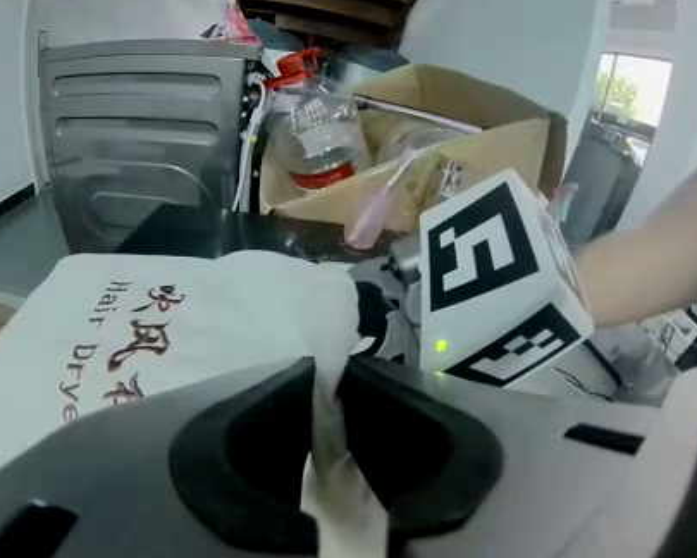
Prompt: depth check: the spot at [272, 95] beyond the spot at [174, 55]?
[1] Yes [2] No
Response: [1]

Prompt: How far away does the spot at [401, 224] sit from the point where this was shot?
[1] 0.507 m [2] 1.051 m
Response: [1]

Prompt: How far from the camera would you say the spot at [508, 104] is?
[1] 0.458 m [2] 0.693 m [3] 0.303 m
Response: [1]

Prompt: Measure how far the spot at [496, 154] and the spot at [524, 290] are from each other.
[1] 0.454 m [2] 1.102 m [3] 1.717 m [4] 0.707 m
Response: [1]

